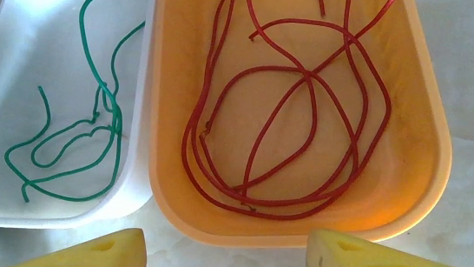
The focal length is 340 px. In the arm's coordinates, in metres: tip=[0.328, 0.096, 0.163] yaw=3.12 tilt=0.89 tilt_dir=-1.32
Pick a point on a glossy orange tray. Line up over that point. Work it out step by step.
Glossy orange tray: at (432, 165)
Spot straight below the gripper: (281, 251)
Offset right in the image: about 0.077 m
Offset up in the image: about 0.039 m
Image right, in the arm's axes = (cos(yaw), sin(yaw)) = (cos(3.12), sin(3.12)) = (-1.000, 0.022)
Image up, in the arm's axes = (-sin(yaw), cos(yaw)) = (-0.022, -1.000)
Move = offset right * image right + offset up * image up = 0.077 * (-1.000, 0.022) + 0.039 * (-0.022, -1.000) = (-0.078, -0.037) m
Target = tip + move = (0.328, 0.096) + (-0.078, -0.037) = (0.250, 0.059) m
Distance to move = sqrt((-0.078)^2 + (-0.037)^2) = 0.086 m
Lined up before the move (within 0.02 m)? 0.086 >= 0.02, so no
